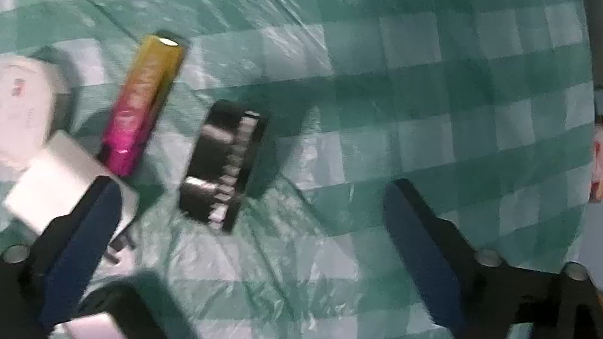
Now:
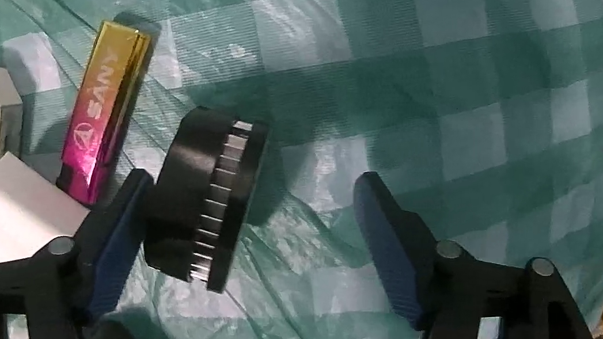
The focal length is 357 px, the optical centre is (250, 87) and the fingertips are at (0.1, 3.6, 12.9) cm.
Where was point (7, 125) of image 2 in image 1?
[57, 110]
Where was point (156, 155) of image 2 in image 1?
[180, 140]
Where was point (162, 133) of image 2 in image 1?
[186, 123]
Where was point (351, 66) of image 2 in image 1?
[332, 80]
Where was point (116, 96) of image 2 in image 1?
[155, 92]
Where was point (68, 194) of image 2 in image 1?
[106, 167]
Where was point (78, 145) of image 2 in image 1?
[119, 129]
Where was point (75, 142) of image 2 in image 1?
[116, 126]
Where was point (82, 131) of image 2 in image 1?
[123, 117]
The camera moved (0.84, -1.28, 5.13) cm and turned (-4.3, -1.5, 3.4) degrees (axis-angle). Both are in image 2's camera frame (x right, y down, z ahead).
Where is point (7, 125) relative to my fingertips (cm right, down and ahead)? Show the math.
Match in image 1: (57, 110)
Lens distortion: too large to triangulate
Depth by eye ≈ 14.2 cm
Right of the camera ≈ -11.7 cm
Down from the camera ≈ 1.8 cm
From the fingertips = (right, down, depth) − fingertips = (-11.7, 1.8, 14.2) − (0.1, 3.6, 12.9) = (-11.8, -1.8, 1.3) cm
If I closed now, would that point be between the fingertips? no
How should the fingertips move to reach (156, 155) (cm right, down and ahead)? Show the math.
Match in image 1: (180, 140)
Lens distortion: small
With the camera's turn undone = (180, 140) rotated by (4.3, 1.5, -3.4) degrees = (193, 116)
Shift in y = 116 − 155 = -39 px
Pixels from centre = 116 − 87 = 29 px
Depth = (focal length × move down − pixels from centre × move ahead) ÷ shift = (357 × (-1.28) − 29 × 5.13) ÷ (-39) = (-456.96 − 148.77) ÷ (-39) = -605.73 ÷ (-39) = 15.5 cm
Right of the camera ≈ -4.2 cm
Down from the camera ≈ 3.1 cm
From the fingertips = (right, down, depth) − fingertips = (-4.2, 3.1, 15.5) − (0.1, 3.6, 12.9) = (-4.3, -0.5, 2.6) cm
If I closed now, would that point be between the fingertips? no
